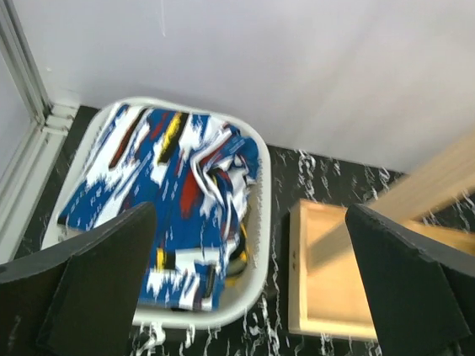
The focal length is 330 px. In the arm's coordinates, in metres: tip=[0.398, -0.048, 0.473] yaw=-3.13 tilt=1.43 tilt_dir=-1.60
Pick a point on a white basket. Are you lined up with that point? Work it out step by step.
White basket: at (238, 298)
Spot straight below the gripper: (180, 312)
Error right in the image ≈ 0.075 m
Error up in the image ≈ 0.020 m
Image right, in the arm's axes = (cos(yaw), sin(yaw)) = (cos(-3.13), sin(-3.13)) = (-1.000, -0.012)
Image up, in the arm's axes = (-sin(yaw), cos(yaw)) = (0.012, -1.000)
Move = error right × image right + error up × image up = 0.075 × (-1.000, -0.012) + 0.020 × (0.012, -1.000) = (-0.075, -0.021) m
Goal = tip + move = (0.398, -0.048) + (-0.075, -0.021) = (0.323, -0.069) m
Distance to move = √((-0.075)² + (-0.021)²) = 0.078 m
Lined up (within 0.02 m)? 0.078 ≥ 0.02, so no
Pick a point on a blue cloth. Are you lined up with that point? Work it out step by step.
Blue cloth: at (190, 163)
Spot straight below the gripper: (180, 312)
Error right in the image ≈ -0.014 m (measured in the arm's xy plane; from this camera angle, the point appears right of the landing spot)
Error up in the image ≈ 0.197 m
Image right, in the arm's axes = (cos(yaw), sin(yaw)) = (cos(-3.13), sin(-3.13)) = (-1.000, -0.012)
Image up, in the arm's axes = (-sin(yaw), cos(yaw)) = (0.012, -1.000)
Move = error right × image right + error up × image up = -0.014 × (-1.000, -0.012) + 0.197 × (0.012, -1.000) = (0.016, -0.197) m
Goal = tip + move = (0.398, -0.048) + (0.016, -0.197) = (0.414, -0.245) m
Distance to move = √(0.016² + (-0.197)²) = 0.198 m
Lined up (within 0.02 m)? 0.198 ≥ 0.02, so no
